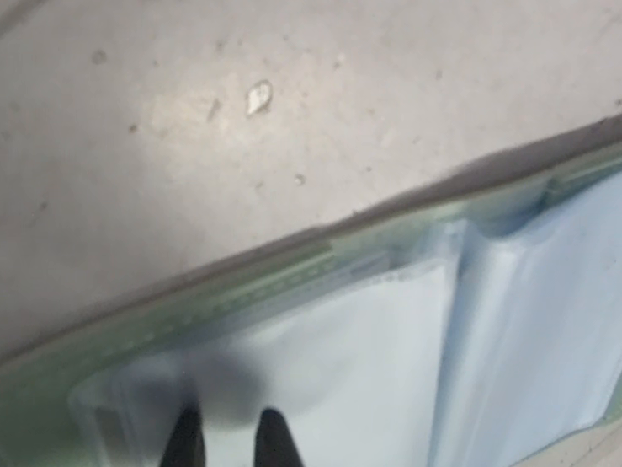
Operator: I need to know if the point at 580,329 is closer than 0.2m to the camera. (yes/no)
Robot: Yes.
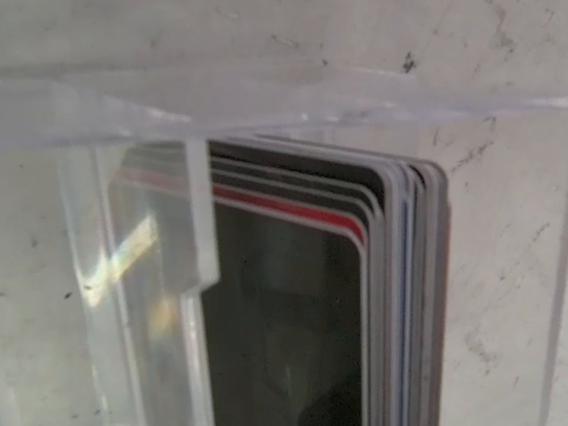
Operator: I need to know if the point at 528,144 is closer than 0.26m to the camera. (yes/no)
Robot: Yes.
